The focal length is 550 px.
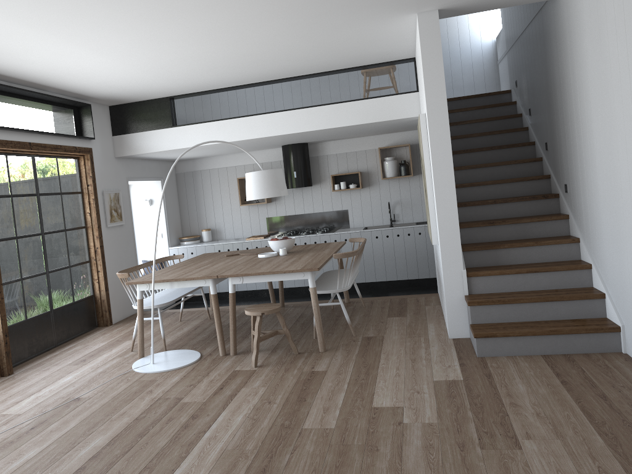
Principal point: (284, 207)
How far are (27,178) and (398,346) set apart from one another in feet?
13.8

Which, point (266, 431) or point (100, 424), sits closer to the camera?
point (266, 431)

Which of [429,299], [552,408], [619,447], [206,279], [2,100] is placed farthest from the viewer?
[429,299]

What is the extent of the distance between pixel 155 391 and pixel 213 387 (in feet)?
1.52

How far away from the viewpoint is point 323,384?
400cm

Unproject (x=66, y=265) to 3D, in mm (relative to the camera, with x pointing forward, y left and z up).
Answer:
(6372, 2547, -670)

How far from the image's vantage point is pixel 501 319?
4438mm

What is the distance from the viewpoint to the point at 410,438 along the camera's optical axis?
3.03 m

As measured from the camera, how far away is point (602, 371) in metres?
3.69

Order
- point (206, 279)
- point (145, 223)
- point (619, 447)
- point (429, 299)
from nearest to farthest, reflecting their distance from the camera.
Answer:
point (619, 447) < point (206, 279) < point (429, 299) < point (145, 223)

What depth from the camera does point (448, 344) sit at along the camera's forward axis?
4.62m

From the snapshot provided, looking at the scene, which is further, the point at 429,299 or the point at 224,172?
the point at 224,172

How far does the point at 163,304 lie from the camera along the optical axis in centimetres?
547

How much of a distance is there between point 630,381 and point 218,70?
468 cm

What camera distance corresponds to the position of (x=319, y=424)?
3344mm

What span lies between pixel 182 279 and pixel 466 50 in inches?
220

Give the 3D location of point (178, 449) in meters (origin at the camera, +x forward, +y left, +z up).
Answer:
(3.22, 0.62, -1.42)

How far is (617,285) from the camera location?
13.2 feet

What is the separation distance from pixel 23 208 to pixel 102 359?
182cm

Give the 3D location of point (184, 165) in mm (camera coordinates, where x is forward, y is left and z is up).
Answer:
(9195, 1683, 720)

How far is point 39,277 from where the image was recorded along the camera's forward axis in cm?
591

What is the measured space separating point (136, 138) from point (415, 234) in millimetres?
4116

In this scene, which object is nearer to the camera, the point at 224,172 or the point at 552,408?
the point at 552,408
